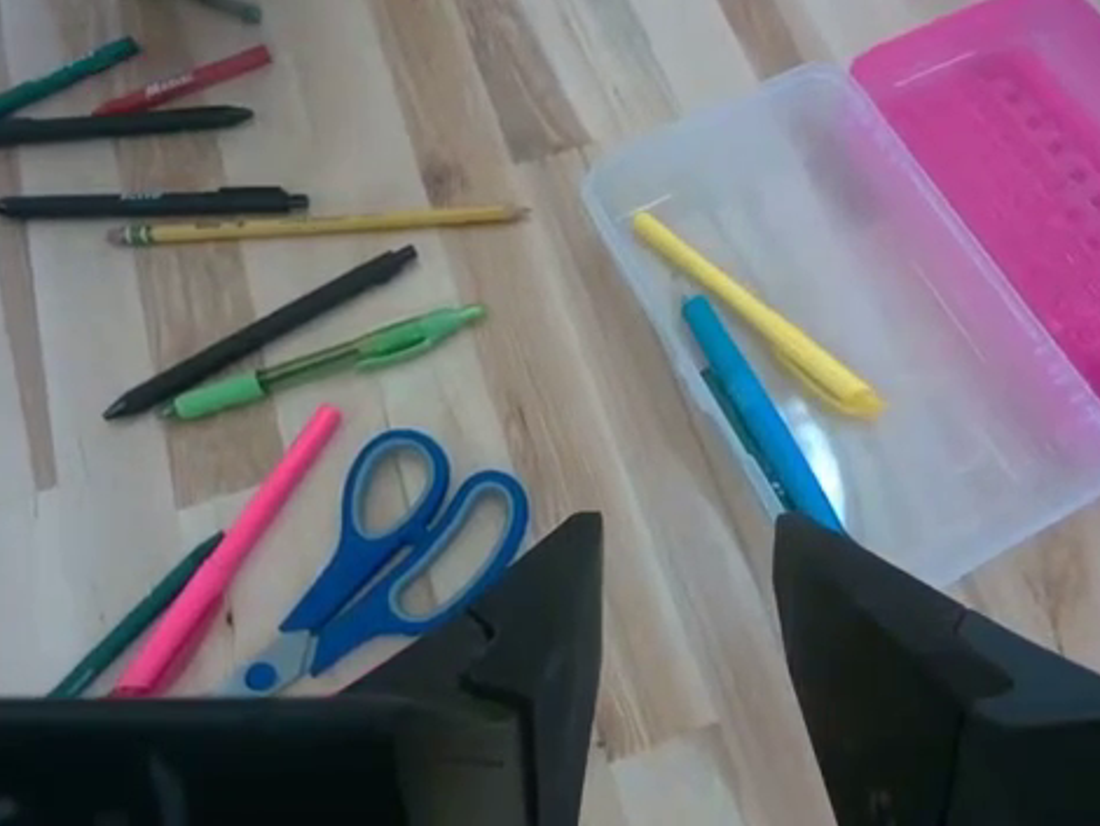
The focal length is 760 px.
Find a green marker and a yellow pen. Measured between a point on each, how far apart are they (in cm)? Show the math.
Green marker: at (410, 338), depth ≈ 32.4 cm
Yellow pen: at (827, 375), depth ≈ 31.6 cm
Gap across the image ≈ 17.6 cm
Depth gap = 32.4 - 31.6 = 0.8 cm
Straight-line distance = sqrt(gap across the image^2 + depth gap^2) = sqrt(17.6^2 + 0.8^2) = 17.6 cm
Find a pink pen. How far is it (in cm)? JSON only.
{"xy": [165, 654], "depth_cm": 27.9}
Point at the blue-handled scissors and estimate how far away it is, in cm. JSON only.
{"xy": [347, 609], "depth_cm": 29.1}
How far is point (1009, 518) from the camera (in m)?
0.307
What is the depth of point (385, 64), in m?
0.380
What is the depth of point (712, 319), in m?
0.324
